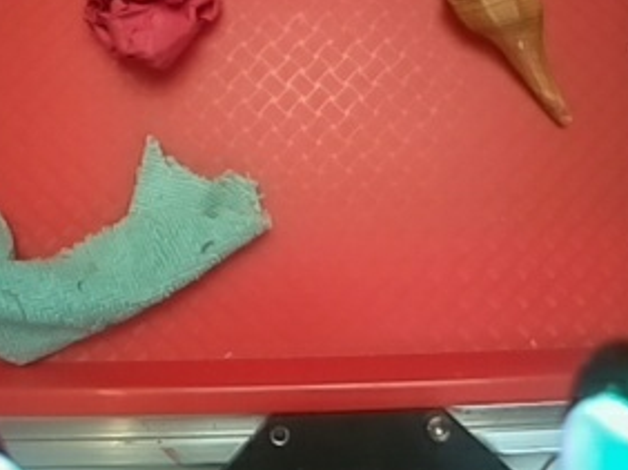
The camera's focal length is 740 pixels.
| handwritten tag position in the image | no handwritten tag visible |
| 3D dist the spot at pixel (x=261, y=306) to the spot at pixel (x=275, y=422) (centimeters) | 5 |
| sensor-to-tray near (x=295, y=382) distance (centimeters) | 28 |
